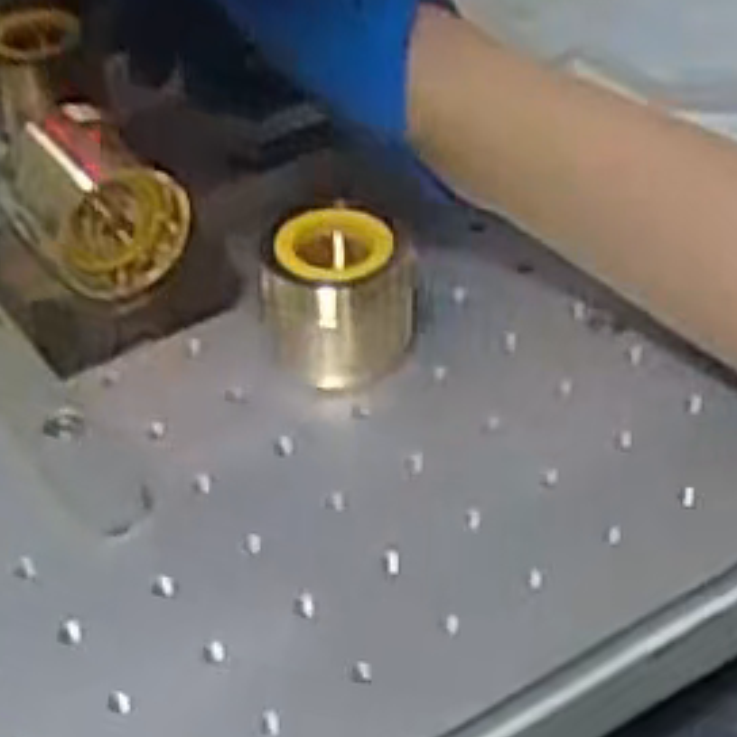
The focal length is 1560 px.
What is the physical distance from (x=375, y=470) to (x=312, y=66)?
0.123 metres

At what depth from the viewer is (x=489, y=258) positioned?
474mm

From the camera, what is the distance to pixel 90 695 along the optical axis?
0.355 m

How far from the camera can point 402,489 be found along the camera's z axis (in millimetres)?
403

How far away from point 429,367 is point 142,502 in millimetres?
91

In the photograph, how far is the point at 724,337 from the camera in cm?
42.3

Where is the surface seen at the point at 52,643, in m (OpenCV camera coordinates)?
(-0.075, 0.065, 0.367)

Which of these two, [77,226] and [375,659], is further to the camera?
[77,226]

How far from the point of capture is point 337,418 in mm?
426

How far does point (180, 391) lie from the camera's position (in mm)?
435

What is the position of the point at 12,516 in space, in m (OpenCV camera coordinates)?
(-0.090, 0.037, 0.394)

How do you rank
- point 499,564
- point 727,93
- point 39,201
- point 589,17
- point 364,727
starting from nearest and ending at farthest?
point 364,727, point 499,564, point 39,201, point 727,93, point 589,17

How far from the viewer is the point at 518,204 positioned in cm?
44.3

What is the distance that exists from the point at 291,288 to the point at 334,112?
0.075m

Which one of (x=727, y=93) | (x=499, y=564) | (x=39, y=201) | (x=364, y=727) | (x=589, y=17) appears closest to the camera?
(x=364, y=727)

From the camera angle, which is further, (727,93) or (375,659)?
(727,93)

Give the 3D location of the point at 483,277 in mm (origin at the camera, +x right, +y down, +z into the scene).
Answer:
(34, -27, 468)

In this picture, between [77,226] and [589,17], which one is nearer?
[77,226]

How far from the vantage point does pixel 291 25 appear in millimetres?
448

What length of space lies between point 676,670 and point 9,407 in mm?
186

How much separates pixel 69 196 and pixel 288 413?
81mm

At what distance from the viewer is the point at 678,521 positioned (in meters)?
0.391

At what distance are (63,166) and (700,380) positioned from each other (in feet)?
0.595
